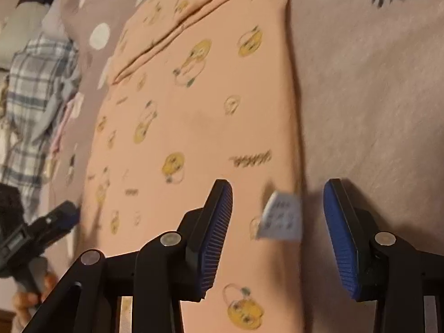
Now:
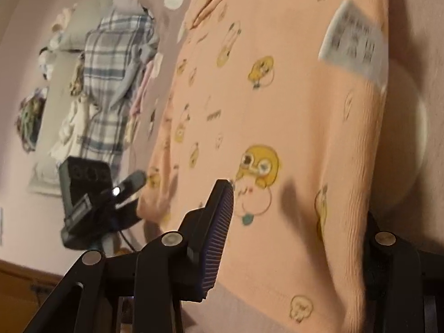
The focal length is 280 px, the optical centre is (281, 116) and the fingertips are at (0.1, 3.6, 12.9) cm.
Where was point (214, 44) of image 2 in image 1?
[132, 114]
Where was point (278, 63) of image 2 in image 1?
[191, 167]
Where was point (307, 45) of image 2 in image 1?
[214, 157]
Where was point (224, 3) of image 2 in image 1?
[144, 71]
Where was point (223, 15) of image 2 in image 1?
[142, 85]
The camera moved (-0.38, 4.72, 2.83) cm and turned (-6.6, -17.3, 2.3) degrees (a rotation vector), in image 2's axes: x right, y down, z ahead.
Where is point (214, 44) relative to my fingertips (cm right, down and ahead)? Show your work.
Same point in image 1: (132, 114)
Lens distortion: too large to triangulate
Depth ≈ 29.0 cm
Right of the camera ≈ -7.3 cm
Down from the camera ≈ -7.8 cm
From the fingertips = (right, down, depth) - fingertips = (-7.3, -7.8, 29.0) - (0.1, 3.6, 12.9) = (-7.4, -11.4, 16.1) cm
Would closing now pinch that exact spot? no
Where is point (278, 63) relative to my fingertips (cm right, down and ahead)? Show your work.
Same point in image 1: (191, 167)
Lens distortion: small
With the camera's turn undone = (191, 167) rotated by (6.6, 17.3, -2.3) degrees = (280, 134)
Shift in y = 134 - 63 = 71 px
Pixels from centre = 134 - 116 = 18 px
Depth = (focal length × move down - pixels from centre × move ahead) / shift = (280 × 4.72 - 18 × 2.83) / 71 = (1321.6 - 50.94) / 71 = 1270.66 / 71 = 17.9 cm
Right of the camera = (x - centre x) × depth / focal length = (278 - 281) × 17.9 / 280 = -0.2 cm
Down from the camera = (y - centre y) × depth / focal length = (63 - 116) × 17.9 / 280 = -3.4 cm
From the fingertips = (right, down, depth) - fingertips = (-0.2, -3.4, 17.9) - (0.1, 3.6, 12.9) = (-0.3, -7.0, 5.0) cm
Would closing now pinch that exact spot? no
